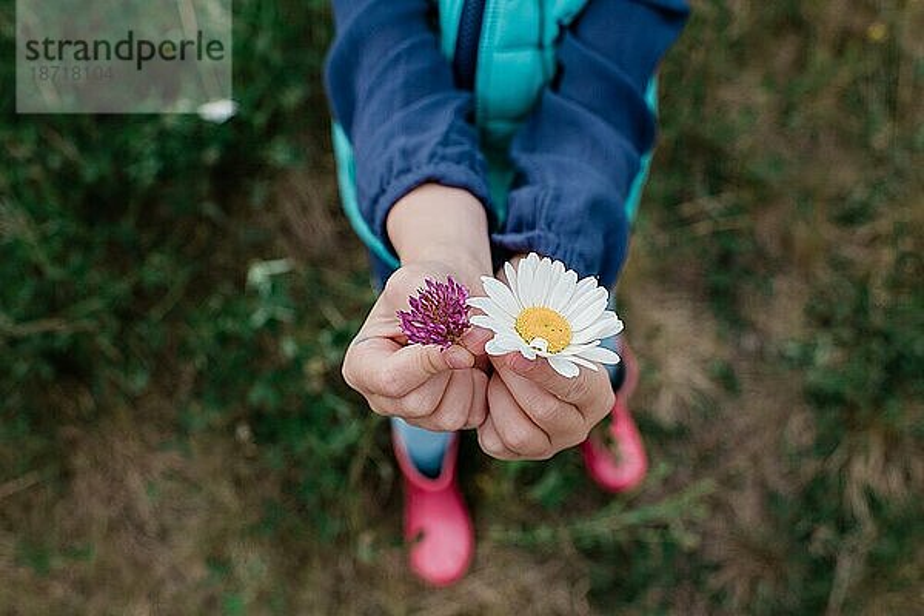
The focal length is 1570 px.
**Tell me how wide the sleeve cuff near (419,179) is.
1) 2 centimetres 2) 3 centimetres 3) 6 centimetres**
3) 6 centimetres

**Length of the white daisy flower near (547,316) (longest side)?
1) 12 centimetres 2) 6 centimetres**
2) 6 centimetres

**Give me the depth of the sleeve cuff near (419,179).
1) 113 centimetres 2) 80 centimetres**
2) 80 centimetres

**How far is the sleeve cuff near (419,179) to the white daisy flower near (547,316)?
1) 18 centimetres 2) 9 centimetres**
1) 18 centimetres

